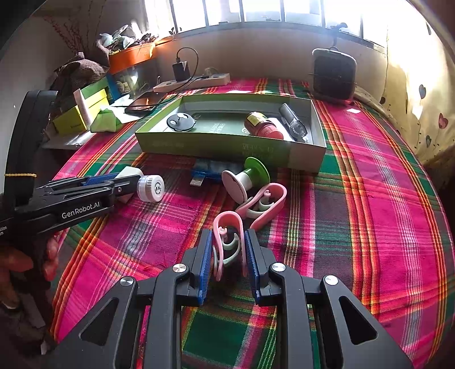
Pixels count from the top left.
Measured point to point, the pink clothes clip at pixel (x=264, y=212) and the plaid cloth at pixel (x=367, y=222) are 11 centimetres apart.
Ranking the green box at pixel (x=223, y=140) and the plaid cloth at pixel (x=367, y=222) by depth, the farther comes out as the green box.
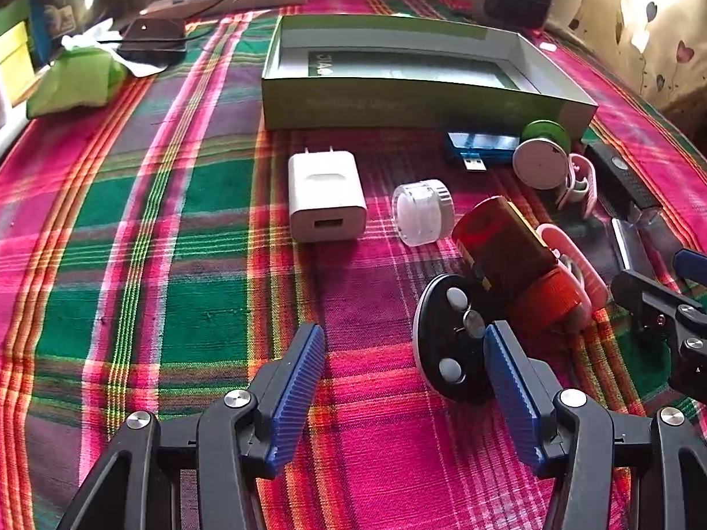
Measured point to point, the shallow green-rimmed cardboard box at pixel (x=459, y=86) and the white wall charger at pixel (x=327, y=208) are 12 centimetres apart.
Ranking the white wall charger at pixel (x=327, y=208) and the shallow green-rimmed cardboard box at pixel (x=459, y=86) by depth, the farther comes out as the shallow green-rimmed cardboard box.
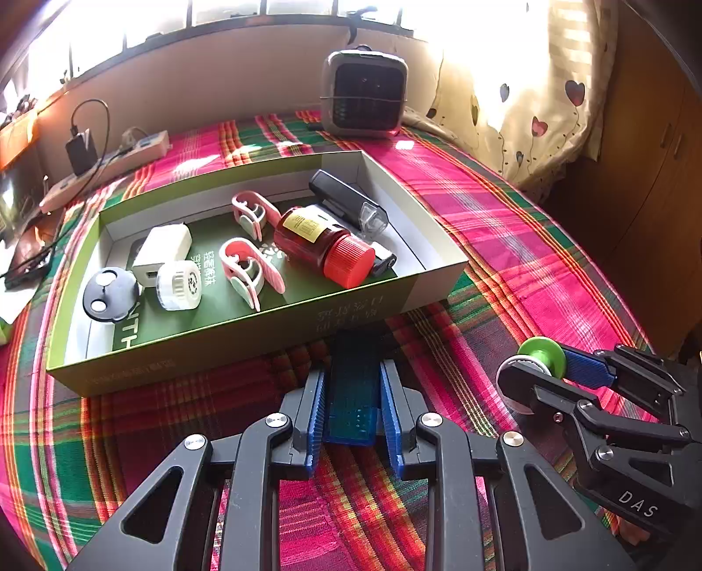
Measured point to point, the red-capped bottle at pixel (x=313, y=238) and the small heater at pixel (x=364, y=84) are 28 centimetres apart.
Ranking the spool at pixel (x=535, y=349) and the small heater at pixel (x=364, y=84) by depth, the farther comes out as the small heater.
